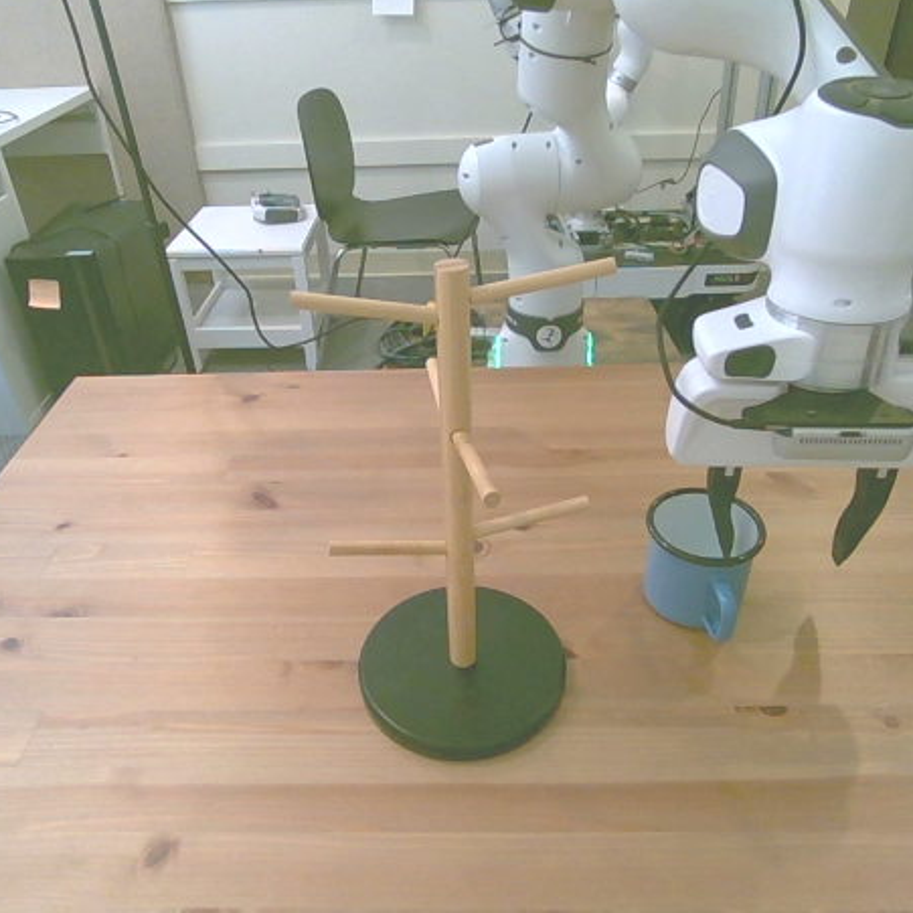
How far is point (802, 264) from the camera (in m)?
0.50
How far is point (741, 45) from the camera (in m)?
0.65
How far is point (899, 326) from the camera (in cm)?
50.0
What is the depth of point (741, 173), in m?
0.53
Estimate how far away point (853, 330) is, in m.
0.49
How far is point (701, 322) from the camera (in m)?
0.57
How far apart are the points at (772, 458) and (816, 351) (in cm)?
9.8
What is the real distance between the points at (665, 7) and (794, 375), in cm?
33.1
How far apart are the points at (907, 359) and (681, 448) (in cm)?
16.0
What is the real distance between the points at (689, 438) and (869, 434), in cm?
12.2
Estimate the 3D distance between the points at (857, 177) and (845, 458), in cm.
20.7
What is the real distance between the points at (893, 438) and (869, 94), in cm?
23.4
